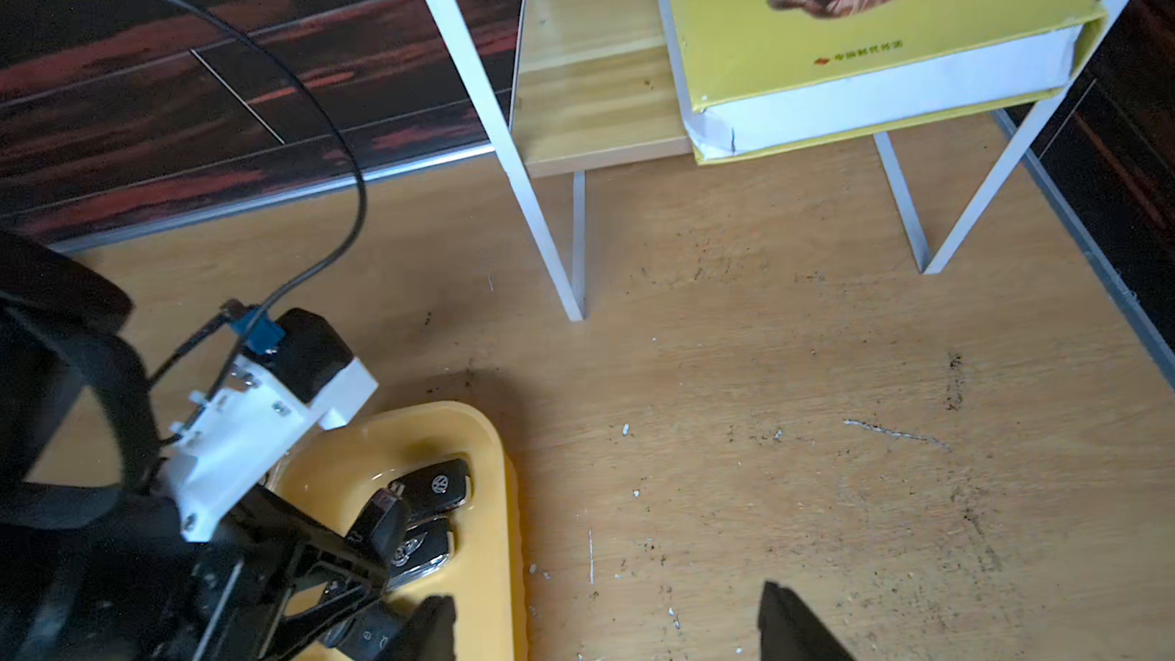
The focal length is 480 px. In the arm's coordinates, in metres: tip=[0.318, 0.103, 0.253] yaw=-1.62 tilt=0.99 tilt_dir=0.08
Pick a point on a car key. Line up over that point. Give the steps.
Car key: at (435, 488)
Going straight down, the gripper lands at: (668, 631)
Offset right in the image ≈ -0.163 m
Offset up in the image ≈ 0.084 m
Image right, in the arm's axes = (cos(yaw), sin(yaw)) = (cos(-1.62), sin(-1.62)) = (-0.049, -0.999)
Image up, in the arm's axes = (-sin(yaw), cos(yaw)) = (0.999, -0.049)
Move = offset right · image right + offset up · image up = -0.163 · (-0.049, -0.999) + 0.084 · (0.999, -0.049) = (0.092, 0.159) m
Target = tip + move = (0.318, 0.103) + (0.092, 0.159) = (0.410, 0.262) m
Distance to move = √(0.092² + 0.159²) = 0.184 m
Already lined up (within 0.02 m)? 0.184 ≥ 0.02, so no
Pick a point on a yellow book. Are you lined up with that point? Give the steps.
Yellow book: at (856, 24)
Going straight down, the gripper lands at: (668, 631)
Offset right in the image ≈ 0.112 m
Offset up in the image ≈ 0.229 m
Image right, in the arm's axes = (cos(yaw), sin(yaw)) = (cos(-1.62), sin(-1.62)) = (-0.049, -0.999)
Image up, in the arm's axes = (-sin(yaw), cos(yaw)) = (0.999, -0.049)
Move = offset right · image right + offset up · image up = 0.112 · (-0.049, -0.999) + 0.229 · (0.999, -0.049) = (0.223, -0.123) m
Target = tip + move = (0.318, 0.103) + (0.223, -0.123) = (0.541, -0.020) m
Distance to move = √(0.223² + (-0.123)²) = 0.255 m
Lined up (within 0.02 m)? 0.255 ≥ 0.02, so no
